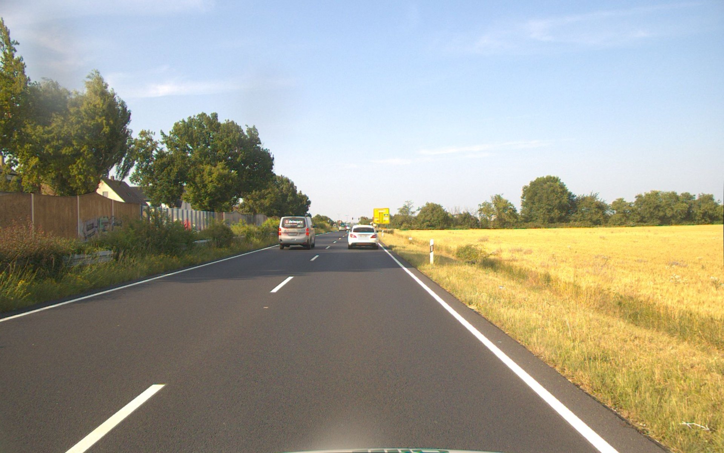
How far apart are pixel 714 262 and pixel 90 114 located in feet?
148

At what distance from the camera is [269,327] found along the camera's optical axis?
364 inches

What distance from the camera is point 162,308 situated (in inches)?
435

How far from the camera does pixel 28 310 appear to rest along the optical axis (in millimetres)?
10671

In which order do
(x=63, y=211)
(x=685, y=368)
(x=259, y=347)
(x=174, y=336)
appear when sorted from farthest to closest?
1. (x=63, y=211)
2. (x=174, y=336)
3. (x=259, y=347)
4. (x=685, y=368)

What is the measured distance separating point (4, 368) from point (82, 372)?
0.92 meters

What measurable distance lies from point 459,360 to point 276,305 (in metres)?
5.30

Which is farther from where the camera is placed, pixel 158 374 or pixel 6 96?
pixel 6 96

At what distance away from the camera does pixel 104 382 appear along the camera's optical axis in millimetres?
5875

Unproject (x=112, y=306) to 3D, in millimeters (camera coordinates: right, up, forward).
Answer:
(-4759, -1492, 11359)

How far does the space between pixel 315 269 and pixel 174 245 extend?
5501 mm

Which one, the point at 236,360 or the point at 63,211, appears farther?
the point at 63,211

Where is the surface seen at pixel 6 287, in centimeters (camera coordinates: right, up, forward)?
(-637, -109, 1072)

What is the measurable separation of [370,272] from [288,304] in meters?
8.30

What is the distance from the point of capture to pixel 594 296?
1736 centimetres

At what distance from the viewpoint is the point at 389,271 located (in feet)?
66.6

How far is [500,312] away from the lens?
10563 millimetres

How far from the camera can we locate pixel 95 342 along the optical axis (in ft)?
26.2

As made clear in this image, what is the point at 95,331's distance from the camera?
8737 millimetres

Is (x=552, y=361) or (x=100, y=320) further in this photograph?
(x=100, y=320)

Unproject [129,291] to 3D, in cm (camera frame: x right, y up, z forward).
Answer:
(-545, -149, 1392)

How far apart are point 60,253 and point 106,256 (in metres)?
2.78

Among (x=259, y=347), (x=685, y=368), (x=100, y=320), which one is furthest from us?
(x=100, y=320)
